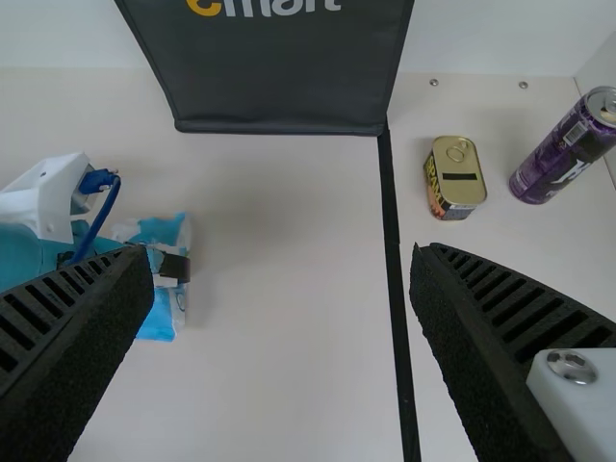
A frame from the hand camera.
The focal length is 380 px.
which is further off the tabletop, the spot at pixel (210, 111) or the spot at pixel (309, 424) the spot at pixel (210, 111)
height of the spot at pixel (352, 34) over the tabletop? 0.158 meters
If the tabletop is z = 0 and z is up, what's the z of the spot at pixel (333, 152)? 0.000 meters
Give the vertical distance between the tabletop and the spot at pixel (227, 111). 0.036 meters
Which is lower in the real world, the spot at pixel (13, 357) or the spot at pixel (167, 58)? the spot at pixel (167, 58)
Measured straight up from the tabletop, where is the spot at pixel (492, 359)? 0.364 meters
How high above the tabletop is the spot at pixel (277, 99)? 0.061 meters
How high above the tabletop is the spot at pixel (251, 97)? 0.064 meters
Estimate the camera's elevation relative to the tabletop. 0.437 meters
